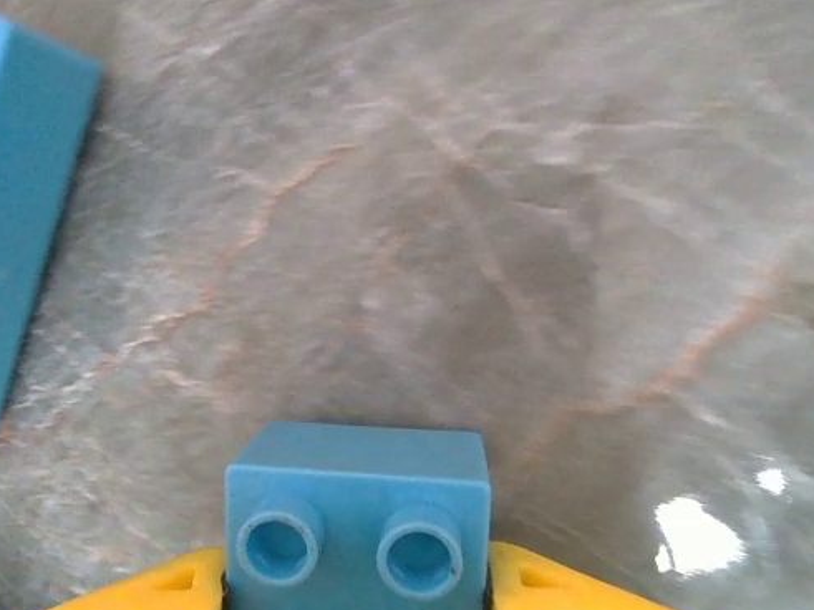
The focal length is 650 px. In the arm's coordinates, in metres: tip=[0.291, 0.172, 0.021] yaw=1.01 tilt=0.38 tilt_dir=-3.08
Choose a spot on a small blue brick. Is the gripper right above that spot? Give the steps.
Small blue brick: at (358, 566)
Spot straight below the gripper: (364, 579)
Gap right in the picture ≈ 0.003 m
Gap up in the picture ≈ 0.010 m
Picture right, in the arm's axes = (cos(yaw), sin(yaw)) = (cos(1.01), sin(1.01)) = (0.532, 0.847)
Picture up, in the arm's axes = (-sin(yaw), cos(yaw)) = (-0.847, 0.532)
Move = gap right × picture right + gap up × picture up = 0.003 × (0.532, 0.847) + 0.010 × (-0.847, 0.532) = (-0.007, 0.008) m
Goal = tip + move = (0.291, 0.172) + (-0.007, 0.008) = (0.284, 0.180) m
Length of the move = √((-0.007)² + 0.008²) = 0.011 m
Lined up (within 0.02 m)? 0.011 < 0.02, so yes
